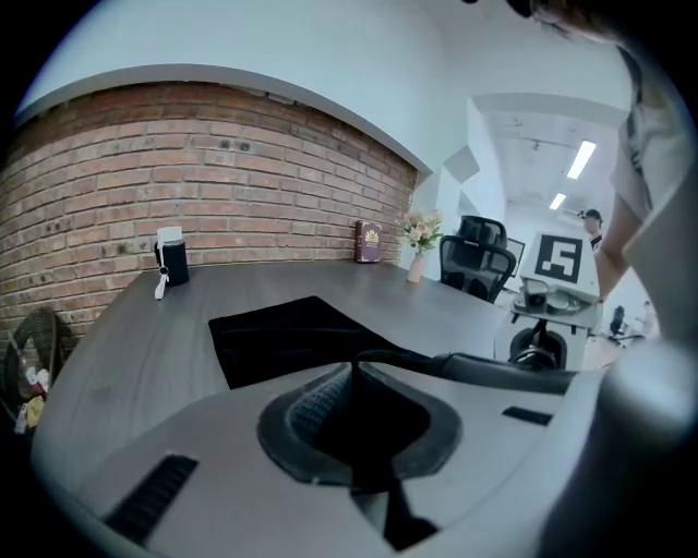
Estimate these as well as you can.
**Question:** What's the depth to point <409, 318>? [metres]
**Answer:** Point <409, 318> sits about 0.389 m away.

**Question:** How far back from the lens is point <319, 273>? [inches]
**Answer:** Looks like 24.7 in.

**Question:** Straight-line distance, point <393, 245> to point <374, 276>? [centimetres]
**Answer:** Close to 53.2 cm.

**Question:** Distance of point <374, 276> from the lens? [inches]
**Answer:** Looks like 27.4 in.

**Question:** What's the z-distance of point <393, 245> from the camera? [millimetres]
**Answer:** Looks like 1136 mm.

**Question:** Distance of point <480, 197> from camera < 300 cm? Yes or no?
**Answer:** Yes.

